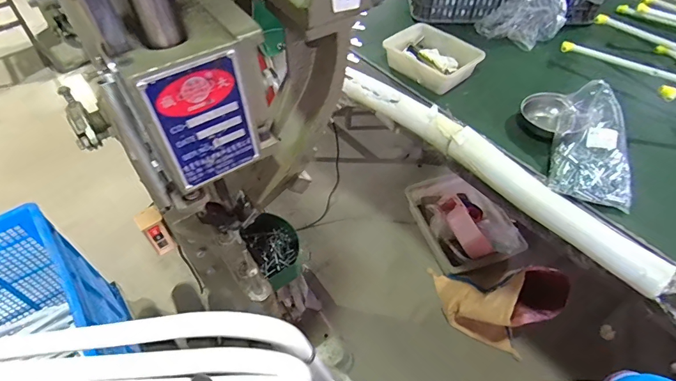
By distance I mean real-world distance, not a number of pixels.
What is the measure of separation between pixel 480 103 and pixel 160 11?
101.0 cm

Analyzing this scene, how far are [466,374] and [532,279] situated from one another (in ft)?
1.533

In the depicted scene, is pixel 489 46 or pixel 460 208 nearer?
pixel 489 46

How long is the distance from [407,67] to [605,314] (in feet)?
4.185

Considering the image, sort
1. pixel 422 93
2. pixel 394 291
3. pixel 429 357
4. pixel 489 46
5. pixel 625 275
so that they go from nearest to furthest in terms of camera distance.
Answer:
pixel 625 275 → pixel 422 93 → pixel 489 46 → pixel 429 357 → pixel 394 291

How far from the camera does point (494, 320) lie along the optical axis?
1266 mm

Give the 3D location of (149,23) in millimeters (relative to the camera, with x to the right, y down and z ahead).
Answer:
(-127, -112, 261)

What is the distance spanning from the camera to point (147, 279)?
1749 mm

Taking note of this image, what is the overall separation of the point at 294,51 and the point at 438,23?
3.777 ft

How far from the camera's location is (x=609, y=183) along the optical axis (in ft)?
2.711

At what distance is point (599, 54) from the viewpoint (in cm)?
117.3

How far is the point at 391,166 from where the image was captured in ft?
7.031

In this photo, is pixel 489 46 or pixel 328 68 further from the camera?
pixel 489 46

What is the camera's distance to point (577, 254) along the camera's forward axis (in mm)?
829

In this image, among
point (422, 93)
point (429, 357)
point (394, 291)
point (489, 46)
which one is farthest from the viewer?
point (394, 291)

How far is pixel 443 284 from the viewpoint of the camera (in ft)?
5.374

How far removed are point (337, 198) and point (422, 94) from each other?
99.1 centimetres

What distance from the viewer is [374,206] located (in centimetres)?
205.5

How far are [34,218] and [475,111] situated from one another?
4.144 feet

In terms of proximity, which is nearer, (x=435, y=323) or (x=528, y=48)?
(x=528, y=48)

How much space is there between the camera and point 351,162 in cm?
204.3

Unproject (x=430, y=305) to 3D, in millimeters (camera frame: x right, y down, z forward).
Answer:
(404, 501, 1702)

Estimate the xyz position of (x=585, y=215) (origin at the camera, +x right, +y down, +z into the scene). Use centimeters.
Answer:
(50.8, 5.1, 80.7)
